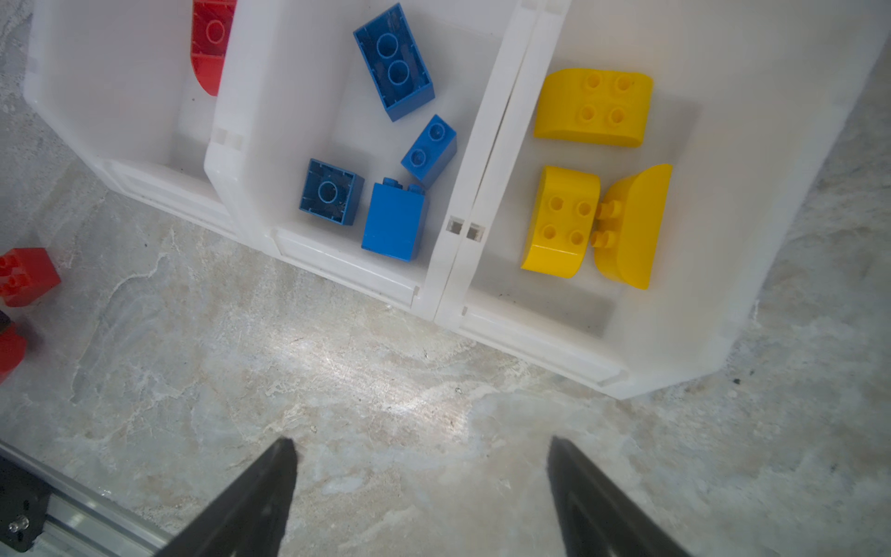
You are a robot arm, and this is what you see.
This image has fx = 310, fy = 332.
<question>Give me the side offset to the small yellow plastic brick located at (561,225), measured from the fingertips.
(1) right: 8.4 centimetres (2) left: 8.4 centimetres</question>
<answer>(1)</answer>
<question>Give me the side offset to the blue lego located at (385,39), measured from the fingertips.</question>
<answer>Left: 2.0 centimetres.</answer>
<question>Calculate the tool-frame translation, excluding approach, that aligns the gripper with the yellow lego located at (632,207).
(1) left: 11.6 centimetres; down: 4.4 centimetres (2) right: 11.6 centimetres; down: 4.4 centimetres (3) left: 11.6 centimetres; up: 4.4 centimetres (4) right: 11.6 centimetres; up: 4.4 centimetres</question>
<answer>(4)</answer>
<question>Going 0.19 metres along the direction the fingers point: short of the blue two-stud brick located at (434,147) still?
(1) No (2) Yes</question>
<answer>(1)</answer>
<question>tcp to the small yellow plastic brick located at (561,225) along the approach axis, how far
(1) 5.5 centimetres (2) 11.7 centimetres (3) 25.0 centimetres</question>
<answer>(2)</answer>
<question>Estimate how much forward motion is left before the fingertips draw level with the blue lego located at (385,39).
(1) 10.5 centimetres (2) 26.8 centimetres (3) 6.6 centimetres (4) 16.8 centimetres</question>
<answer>(4)</answer>
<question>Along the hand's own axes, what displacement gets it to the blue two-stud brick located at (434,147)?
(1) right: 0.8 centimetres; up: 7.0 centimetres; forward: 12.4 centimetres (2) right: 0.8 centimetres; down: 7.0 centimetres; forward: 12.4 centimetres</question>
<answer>(1)</answer>
